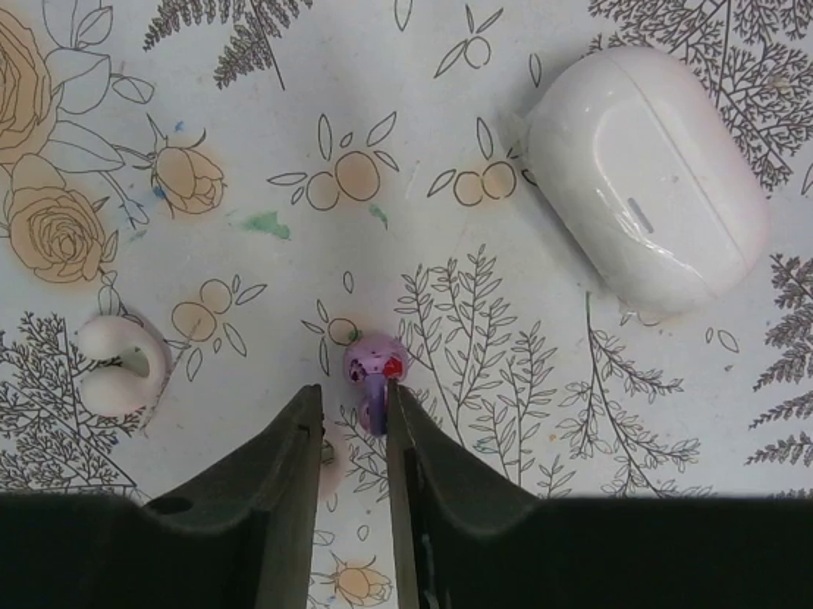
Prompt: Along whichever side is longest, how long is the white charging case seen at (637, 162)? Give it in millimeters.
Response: 64 mm

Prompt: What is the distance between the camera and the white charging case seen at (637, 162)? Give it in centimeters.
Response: 12.5 cm

